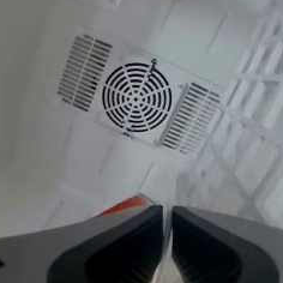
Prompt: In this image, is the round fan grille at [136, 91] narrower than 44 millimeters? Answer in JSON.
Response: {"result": false}

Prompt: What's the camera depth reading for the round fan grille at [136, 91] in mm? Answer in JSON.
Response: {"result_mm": 199}

